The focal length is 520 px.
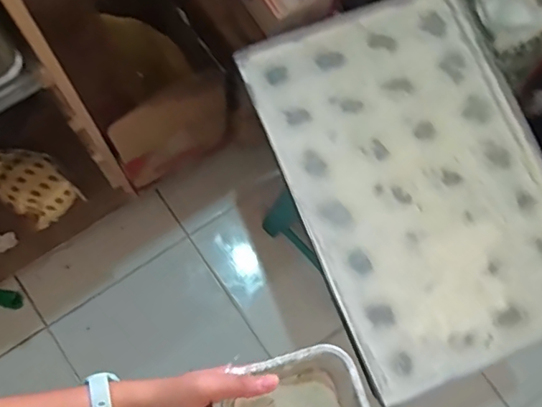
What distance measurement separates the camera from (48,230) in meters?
1.200

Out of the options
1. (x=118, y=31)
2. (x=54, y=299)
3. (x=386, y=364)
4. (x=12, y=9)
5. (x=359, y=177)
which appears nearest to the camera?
(x=12, y=9)

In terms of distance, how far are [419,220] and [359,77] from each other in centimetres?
26.2

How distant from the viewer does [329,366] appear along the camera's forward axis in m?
0.469

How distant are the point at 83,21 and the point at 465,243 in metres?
0.828

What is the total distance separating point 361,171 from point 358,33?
9.50 inches

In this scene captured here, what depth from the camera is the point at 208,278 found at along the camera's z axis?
131.1 cm

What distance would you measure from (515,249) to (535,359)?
0.565 m

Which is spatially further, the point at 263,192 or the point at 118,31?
the point at 263,192

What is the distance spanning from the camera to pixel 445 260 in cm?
81.8

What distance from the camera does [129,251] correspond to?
4.171ft

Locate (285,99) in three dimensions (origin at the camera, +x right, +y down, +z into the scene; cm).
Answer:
(2.3, -16.7, 88.4)

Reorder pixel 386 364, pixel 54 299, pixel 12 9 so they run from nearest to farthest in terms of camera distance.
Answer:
pixel 12 9 < pixel 386 364 < pixel 54 299

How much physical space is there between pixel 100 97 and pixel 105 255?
0.393m

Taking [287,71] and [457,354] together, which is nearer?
[457,354]

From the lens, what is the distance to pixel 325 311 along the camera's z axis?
1.280 metres

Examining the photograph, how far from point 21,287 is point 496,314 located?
3.346 ft

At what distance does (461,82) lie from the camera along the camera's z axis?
0.909 meters

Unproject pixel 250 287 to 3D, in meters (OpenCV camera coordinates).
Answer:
(-0.054, 0.217, 1.318)

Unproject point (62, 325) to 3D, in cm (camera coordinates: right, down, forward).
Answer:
(-50.4, 29.5, 122.2)

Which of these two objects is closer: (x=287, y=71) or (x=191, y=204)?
(x=287, y=71)

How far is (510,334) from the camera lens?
78.6 cm

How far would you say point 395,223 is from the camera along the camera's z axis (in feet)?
2.725
